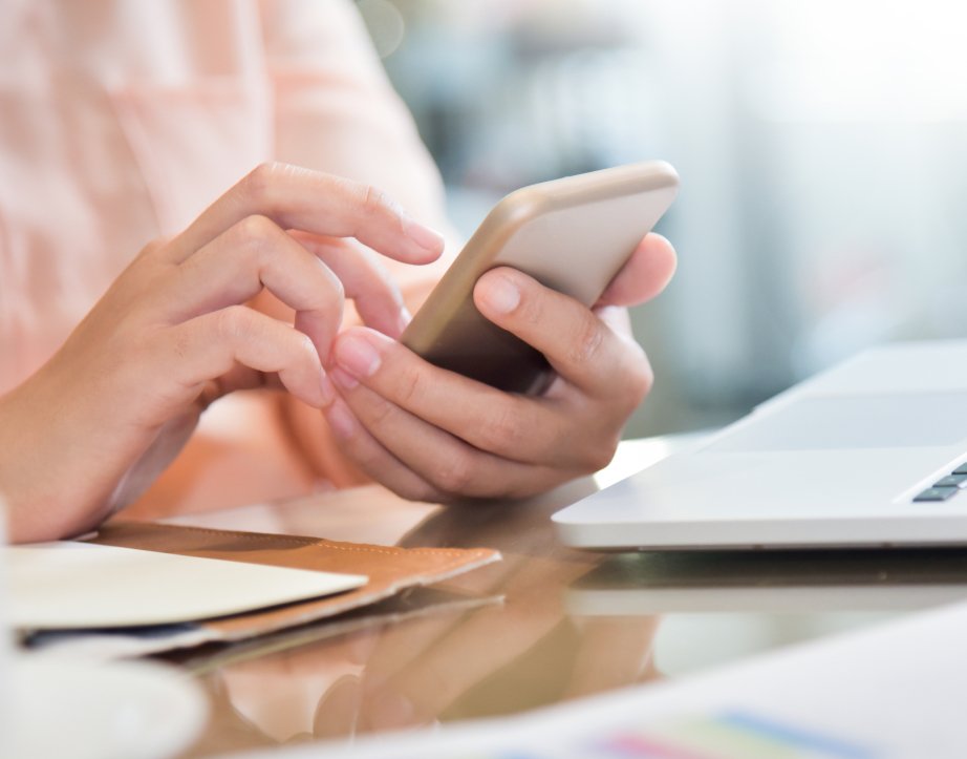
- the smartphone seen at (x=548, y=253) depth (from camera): 0.704m
